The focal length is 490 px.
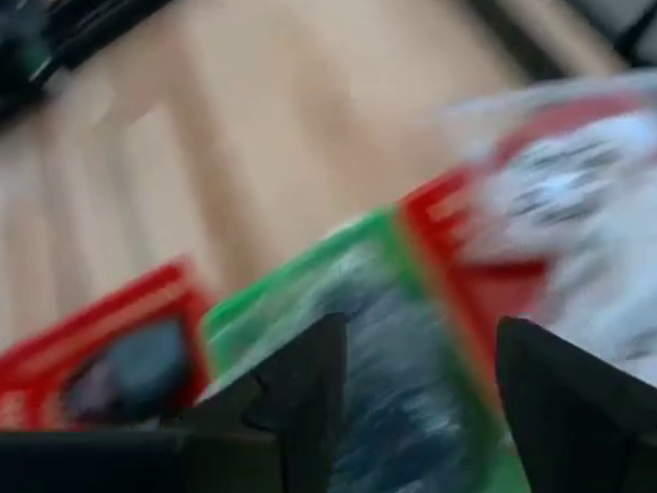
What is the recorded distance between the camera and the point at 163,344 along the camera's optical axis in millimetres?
271

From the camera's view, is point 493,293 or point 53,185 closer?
point 493,293

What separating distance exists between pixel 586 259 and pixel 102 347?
264 millimetres

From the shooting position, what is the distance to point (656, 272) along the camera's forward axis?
173mm

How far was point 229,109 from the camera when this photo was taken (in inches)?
14.67

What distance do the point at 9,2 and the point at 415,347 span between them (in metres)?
0.504

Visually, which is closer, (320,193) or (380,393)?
(380,393)

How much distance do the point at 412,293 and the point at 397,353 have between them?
0.027 m

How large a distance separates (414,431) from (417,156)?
6.54 inches

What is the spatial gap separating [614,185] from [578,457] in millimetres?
132

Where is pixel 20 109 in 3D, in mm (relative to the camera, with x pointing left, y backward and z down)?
(285, -478, -127)

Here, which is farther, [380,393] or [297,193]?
[297,193]

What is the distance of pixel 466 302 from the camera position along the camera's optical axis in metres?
0.201

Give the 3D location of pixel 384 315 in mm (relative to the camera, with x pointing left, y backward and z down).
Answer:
(-25, -207, 30)

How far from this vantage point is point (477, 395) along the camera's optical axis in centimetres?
19.5

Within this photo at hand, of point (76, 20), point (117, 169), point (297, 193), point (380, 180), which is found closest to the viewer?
point (380, 180)

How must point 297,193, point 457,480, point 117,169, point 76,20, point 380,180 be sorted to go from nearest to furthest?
point 457,480
point 380,180
point 297,193
point 117,169
point 76,20

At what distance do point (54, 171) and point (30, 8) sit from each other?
158 millimetres

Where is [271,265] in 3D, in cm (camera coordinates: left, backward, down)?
(3.5, -31.2, 1.2)

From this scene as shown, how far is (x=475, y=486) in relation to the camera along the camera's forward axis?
0.640 ft

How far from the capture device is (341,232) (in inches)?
9.16

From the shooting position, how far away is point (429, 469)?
7.70 inches

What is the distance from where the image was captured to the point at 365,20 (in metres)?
0.350
